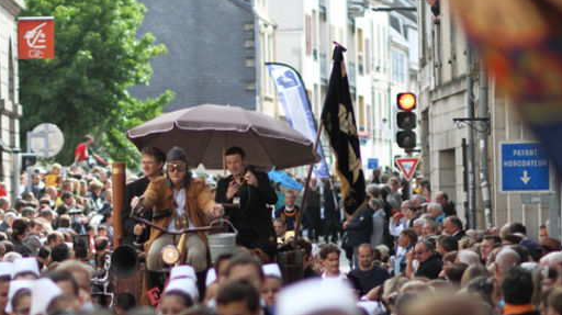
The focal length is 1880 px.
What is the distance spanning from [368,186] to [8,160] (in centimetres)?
954

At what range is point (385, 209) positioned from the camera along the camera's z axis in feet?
113

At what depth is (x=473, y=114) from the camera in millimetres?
33274

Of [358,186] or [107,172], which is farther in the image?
[107,172]

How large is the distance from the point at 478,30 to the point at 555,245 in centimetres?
1579

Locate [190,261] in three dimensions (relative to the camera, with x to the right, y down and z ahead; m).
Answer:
(-0.79, 0.92, 16.49)

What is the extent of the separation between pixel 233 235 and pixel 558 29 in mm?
12353

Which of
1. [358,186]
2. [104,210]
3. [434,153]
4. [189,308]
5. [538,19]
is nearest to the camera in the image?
[538,19]

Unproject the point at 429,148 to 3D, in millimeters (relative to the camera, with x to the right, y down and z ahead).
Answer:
(3718, -215, 47364)

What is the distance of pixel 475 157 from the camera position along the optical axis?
34727mm

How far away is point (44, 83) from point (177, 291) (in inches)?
2064

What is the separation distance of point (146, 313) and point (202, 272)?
8916 millimetres

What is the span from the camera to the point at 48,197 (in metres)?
37.7

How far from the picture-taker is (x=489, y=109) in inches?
1287

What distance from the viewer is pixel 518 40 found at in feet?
12.4

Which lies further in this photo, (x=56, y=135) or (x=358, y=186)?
(x=56, y=135)

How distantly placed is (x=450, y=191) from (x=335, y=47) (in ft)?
73.7

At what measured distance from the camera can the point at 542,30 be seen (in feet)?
12.2

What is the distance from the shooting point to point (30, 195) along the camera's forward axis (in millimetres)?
35393

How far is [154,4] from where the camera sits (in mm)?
80009

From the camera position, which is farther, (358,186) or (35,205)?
(35,205)

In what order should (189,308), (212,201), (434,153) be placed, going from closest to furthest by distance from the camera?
1. (189,308)
2. (212,201)
3. (434,153)

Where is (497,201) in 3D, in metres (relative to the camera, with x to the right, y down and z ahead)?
(3.99, 0.81, 34.91)
